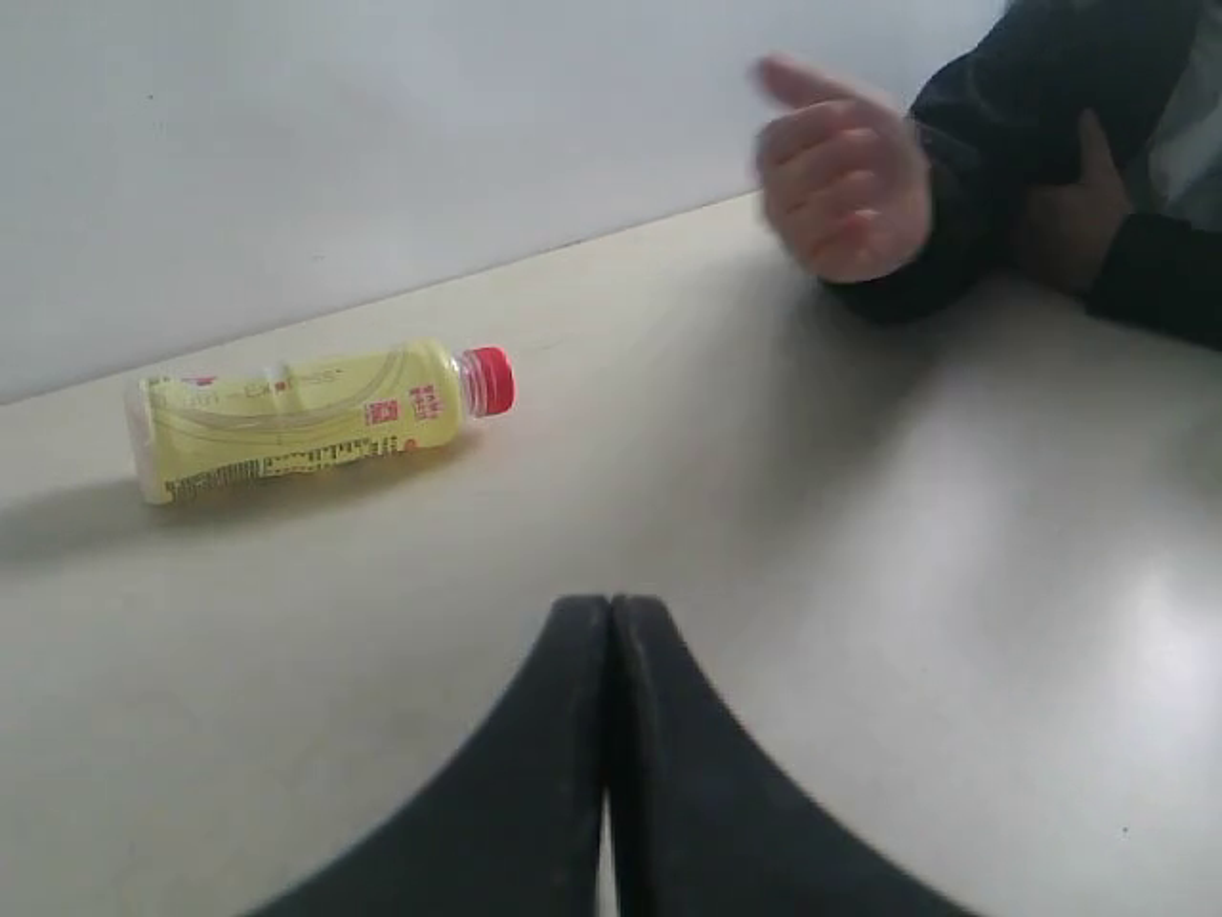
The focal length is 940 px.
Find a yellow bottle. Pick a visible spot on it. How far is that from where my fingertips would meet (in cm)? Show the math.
Where the fingertips would meet: pixel (620, 666), depth ~ 12.0 cm
Yellow bottle: pixel (298, 417), depth ~ 48.1 cm
Forward = object depth - fingertip depth = 48.1 - 12.0 = 36.1 cm
Right of the fingertips ~ -15.9 cm
Down from the fingertips ~ -3.1 cm
Straight-line distance = sqrt(forward**2 + right**2 + down**2) = sqrt(36.1**2 + (-15.9)**2 + (-3.1)**2) = 39.6 cm
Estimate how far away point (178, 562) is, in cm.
45.1
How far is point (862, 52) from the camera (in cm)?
100.6
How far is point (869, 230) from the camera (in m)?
0.487
